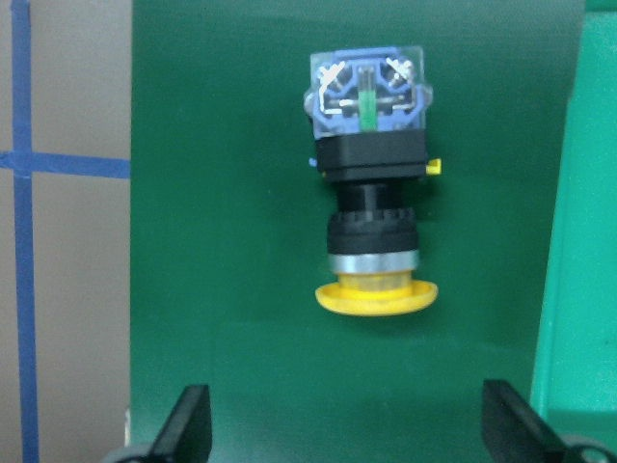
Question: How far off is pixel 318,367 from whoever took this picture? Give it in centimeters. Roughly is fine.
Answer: ~17 cm.

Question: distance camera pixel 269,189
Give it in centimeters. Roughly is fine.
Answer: ~16 cm.

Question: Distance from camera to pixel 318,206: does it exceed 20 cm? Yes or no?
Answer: No.

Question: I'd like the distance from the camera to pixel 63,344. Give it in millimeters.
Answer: ~247 mm.

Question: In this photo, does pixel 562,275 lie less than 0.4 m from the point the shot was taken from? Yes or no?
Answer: Yes.

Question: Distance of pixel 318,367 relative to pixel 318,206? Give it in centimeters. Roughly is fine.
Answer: ~6 cm.

